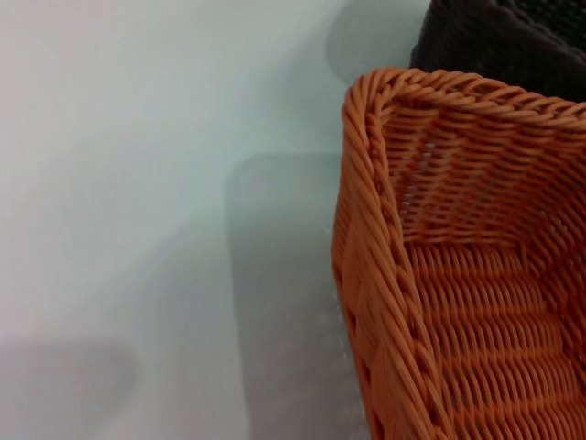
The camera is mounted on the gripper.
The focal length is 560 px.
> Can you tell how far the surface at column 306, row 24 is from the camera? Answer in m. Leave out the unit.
0.397
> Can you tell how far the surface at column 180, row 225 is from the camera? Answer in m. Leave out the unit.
0.287
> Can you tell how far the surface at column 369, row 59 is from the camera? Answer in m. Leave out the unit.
0.397
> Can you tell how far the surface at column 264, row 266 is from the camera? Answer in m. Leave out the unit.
0.289
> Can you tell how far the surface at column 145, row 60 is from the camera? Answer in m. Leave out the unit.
0.337
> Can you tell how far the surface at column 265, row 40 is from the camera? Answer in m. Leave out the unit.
0.376
